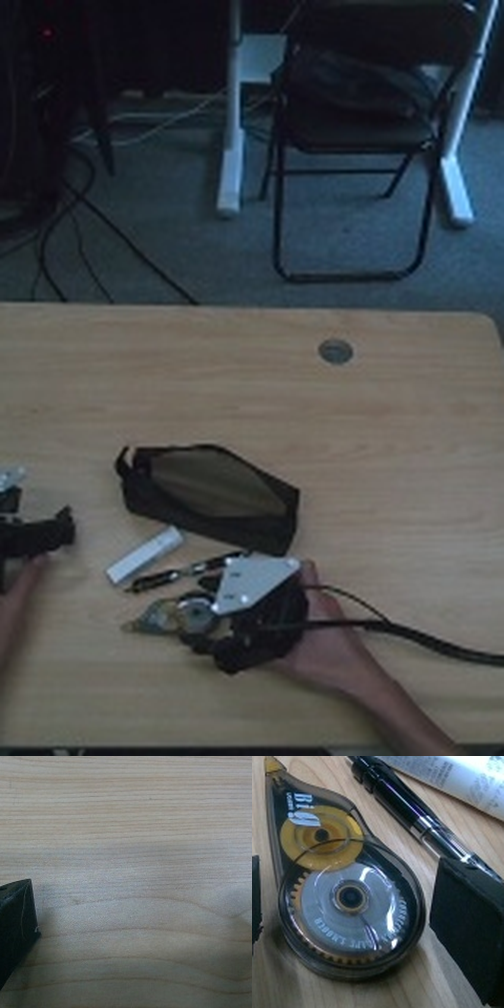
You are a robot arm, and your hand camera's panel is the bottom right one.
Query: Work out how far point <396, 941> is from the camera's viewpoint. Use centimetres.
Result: 10.3 centimetres
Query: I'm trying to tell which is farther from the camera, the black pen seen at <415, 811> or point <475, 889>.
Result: the black pen seen at <415, 811>
